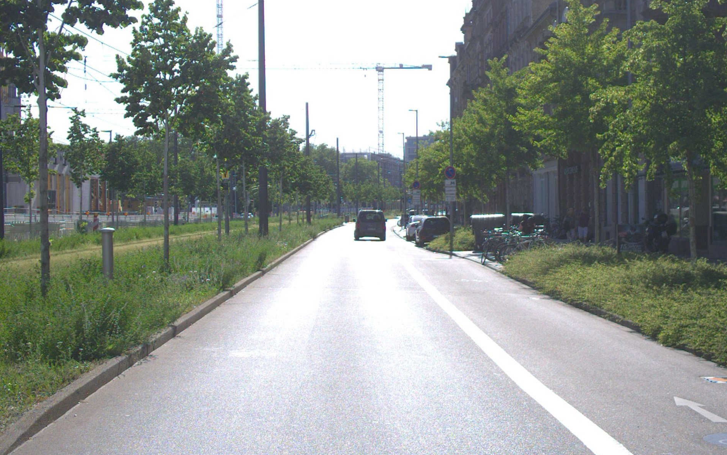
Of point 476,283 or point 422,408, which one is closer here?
point 422,408

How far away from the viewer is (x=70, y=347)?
39.0 feet

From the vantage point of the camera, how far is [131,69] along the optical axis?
80.8 feet

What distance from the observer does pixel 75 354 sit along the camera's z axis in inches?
486

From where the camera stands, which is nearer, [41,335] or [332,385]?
[332,385]

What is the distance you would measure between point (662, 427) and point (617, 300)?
11.9 m

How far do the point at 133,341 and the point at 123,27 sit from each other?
366cm

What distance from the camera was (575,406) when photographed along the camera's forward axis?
10918 mm

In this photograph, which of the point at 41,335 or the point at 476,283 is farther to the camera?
the point at 476,283

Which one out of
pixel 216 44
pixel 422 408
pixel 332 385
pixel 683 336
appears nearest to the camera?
pixel 422 408

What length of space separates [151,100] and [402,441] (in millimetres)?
16953

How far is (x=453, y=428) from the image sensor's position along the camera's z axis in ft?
31.7

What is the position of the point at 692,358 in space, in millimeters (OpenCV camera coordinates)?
(3775, 1496, 15067)

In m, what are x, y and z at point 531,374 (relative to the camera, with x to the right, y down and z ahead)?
(1.68, 1.46, 13.08)

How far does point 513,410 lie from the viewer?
10617mm

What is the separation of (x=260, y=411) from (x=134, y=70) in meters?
15.3

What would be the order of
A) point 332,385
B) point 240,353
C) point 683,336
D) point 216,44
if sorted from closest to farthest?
point 332,385 < point 240,353 < point 683,336 < point 216,44

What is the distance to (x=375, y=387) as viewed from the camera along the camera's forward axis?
1193 centimetres

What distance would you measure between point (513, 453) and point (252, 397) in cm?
306

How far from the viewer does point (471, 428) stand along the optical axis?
968 cm

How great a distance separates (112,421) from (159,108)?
49.5ft

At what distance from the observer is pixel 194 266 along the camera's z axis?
25110 mm

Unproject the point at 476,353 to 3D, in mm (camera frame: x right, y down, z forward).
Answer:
(1308, 1445, 15219)
